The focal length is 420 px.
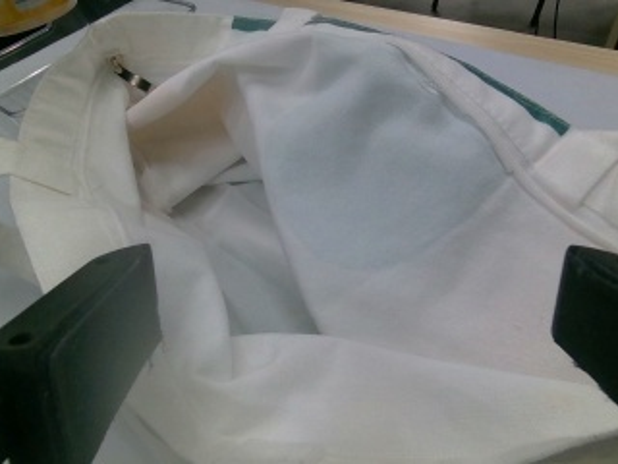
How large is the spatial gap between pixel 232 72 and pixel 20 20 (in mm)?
146

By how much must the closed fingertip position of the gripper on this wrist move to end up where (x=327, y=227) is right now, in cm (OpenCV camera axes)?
(-0.3, -0.9, 7.3)

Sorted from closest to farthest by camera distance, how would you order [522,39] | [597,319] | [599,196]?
[597,319] < [599,196] < [522,39]

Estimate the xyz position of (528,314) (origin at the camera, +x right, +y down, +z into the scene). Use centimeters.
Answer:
(8.6, 3.2, 16.2)

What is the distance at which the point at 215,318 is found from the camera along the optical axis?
0.168 metres

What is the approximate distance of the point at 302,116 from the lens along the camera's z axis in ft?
0.635

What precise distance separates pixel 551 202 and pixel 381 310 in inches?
3.37

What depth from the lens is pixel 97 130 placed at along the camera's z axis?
0.737ft

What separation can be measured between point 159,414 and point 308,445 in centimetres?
4.8

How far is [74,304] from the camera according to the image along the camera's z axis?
6.9 cm

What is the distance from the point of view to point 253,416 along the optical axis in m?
0.144

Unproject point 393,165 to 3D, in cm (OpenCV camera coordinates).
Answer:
(3.7, -2.9, 18.3)

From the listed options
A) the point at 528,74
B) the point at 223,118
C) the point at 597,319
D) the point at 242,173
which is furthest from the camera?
the point at 528,74

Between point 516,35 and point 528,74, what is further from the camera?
point 516,35

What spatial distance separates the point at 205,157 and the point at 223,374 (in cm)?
16.3

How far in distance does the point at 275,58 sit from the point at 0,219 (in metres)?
0.251

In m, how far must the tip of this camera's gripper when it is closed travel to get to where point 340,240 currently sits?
0.071

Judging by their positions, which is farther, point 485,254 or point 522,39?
point 522,39

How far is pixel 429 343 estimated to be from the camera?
0.166 meters

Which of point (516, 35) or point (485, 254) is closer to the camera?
point (485, 254)

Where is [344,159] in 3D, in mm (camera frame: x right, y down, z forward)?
(16, -32, 186)

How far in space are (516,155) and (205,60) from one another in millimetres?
158

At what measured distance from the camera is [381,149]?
184 mm

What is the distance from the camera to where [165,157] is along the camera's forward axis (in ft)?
0.892

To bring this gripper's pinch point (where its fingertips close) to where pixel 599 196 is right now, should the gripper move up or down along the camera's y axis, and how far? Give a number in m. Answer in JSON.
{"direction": "up", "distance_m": 0.021}

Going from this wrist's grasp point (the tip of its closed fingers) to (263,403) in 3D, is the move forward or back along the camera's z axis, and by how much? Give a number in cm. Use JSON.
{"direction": "forward", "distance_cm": 3.5}

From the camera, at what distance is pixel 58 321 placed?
64 mm
